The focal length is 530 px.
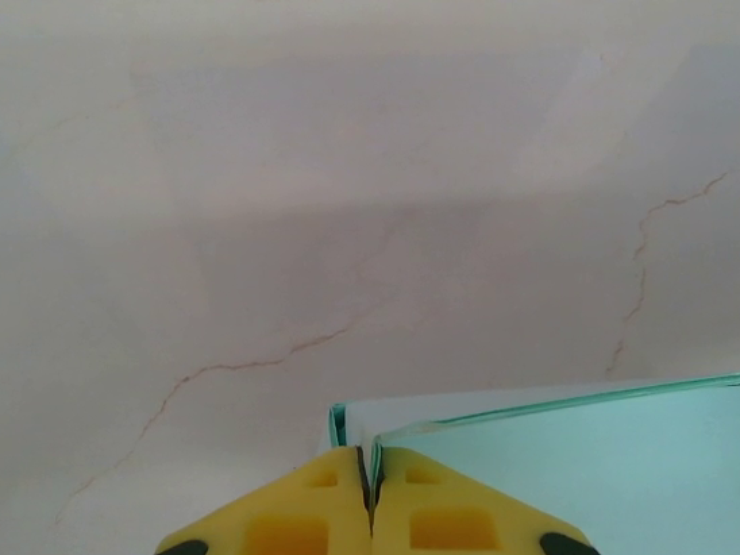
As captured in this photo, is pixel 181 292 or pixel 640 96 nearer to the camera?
pixel 181 292

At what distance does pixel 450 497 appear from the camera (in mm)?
73

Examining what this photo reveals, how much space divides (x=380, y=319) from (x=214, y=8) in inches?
8.04

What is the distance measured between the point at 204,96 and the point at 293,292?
11.8 cm

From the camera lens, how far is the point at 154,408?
0.664 feet

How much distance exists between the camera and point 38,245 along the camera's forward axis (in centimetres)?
22.4

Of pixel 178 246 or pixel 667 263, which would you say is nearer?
pixel 178 246

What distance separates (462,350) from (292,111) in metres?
0.148

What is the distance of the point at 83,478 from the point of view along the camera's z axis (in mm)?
188

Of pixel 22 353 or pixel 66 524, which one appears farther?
pixel 22 353

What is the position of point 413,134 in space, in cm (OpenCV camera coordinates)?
(2.3, -7.5, 27.8)

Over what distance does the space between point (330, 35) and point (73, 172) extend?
0.512 ft

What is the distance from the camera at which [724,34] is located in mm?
351

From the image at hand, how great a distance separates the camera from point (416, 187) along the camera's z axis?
264 millimetres

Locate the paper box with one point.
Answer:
(609, 461)

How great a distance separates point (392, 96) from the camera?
0.288 meters

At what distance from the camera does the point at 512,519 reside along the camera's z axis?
67 mm

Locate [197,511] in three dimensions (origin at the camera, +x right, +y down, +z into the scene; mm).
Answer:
(-62, 84, 189)
